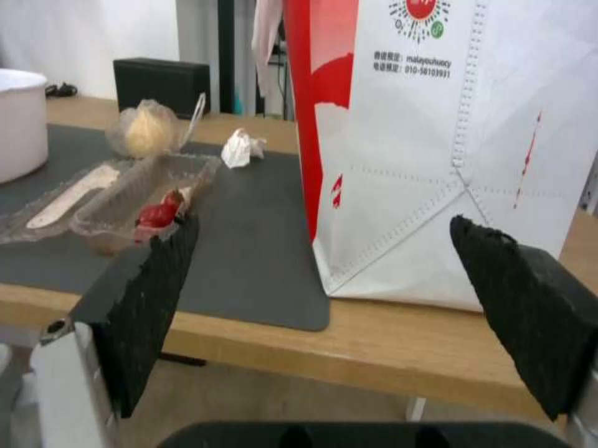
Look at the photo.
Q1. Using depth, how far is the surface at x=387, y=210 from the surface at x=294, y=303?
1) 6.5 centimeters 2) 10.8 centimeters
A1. 2) 10.8 centimeters

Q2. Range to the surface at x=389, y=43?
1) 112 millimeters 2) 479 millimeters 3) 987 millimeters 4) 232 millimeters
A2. 4) 232 millimeters

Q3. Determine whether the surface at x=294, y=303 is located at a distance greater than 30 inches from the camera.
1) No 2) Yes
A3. 1) No

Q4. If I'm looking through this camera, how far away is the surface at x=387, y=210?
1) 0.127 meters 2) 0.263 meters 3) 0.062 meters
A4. 2) 0.263 meters

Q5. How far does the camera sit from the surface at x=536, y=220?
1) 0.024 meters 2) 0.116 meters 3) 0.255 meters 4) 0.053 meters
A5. 3) 0.255 meters

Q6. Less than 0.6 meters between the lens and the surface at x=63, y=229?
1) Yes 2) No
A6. 1) Yes

